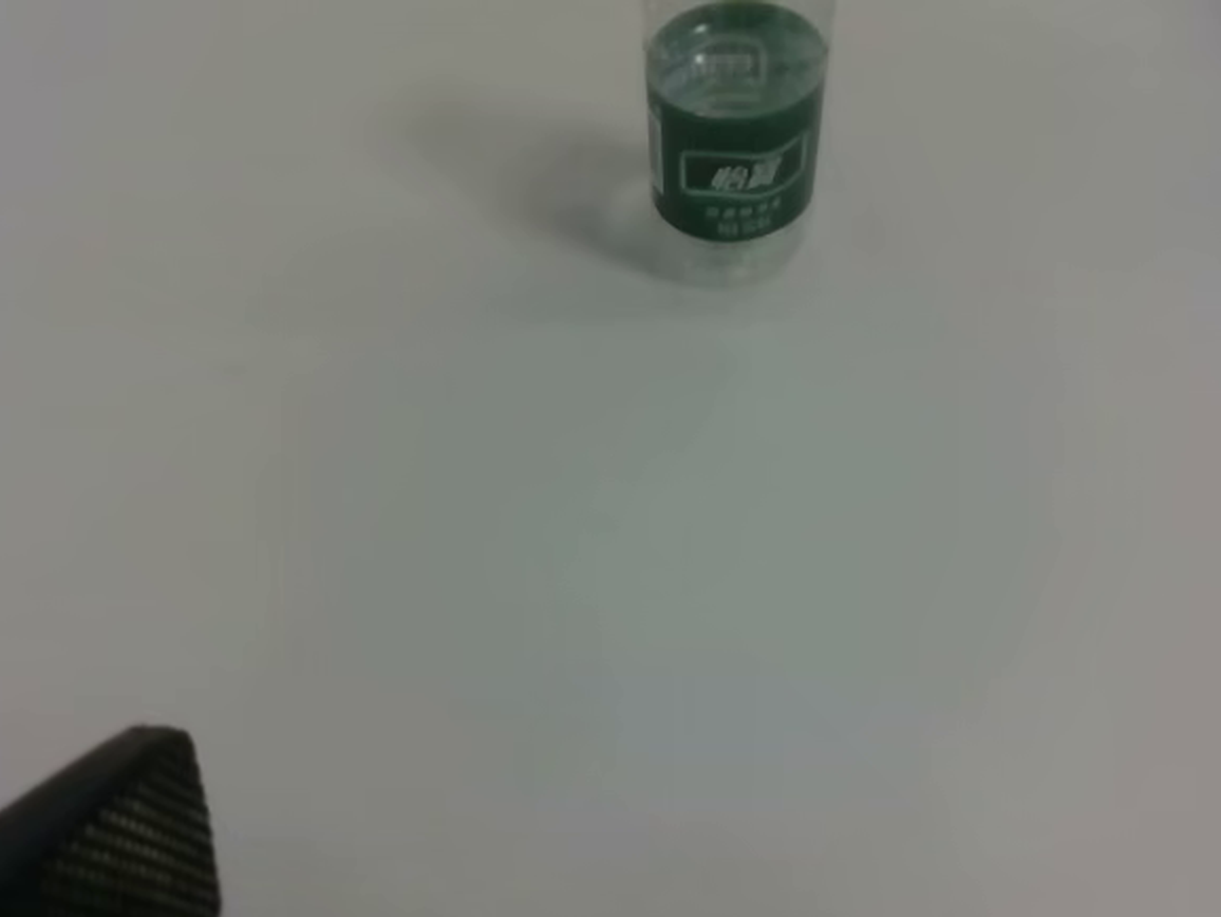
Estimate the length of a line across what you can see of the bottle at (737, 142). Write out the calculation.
Real size ≈ 5.6 cm
Edge pixels: (651, 142), (818, 142)
Size in the image = 818 − 651 = 167 px
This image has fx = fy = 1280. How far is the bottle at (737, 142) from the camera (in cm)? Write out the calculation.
Depth = focal length × real size ÷ size in the image = 1280 × 5.6 ÷ 167 = 42.9 cm
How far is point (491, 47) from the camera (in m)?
0.563
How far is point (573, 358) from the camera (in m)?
0.450
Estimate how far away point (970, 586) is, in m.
0.391
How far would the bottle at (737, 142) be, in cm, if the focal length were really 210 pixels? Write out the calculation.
Depth = focal length × real size ÷ size in the image = 210 × 5.6 ÷ 167 = 7.0 cm
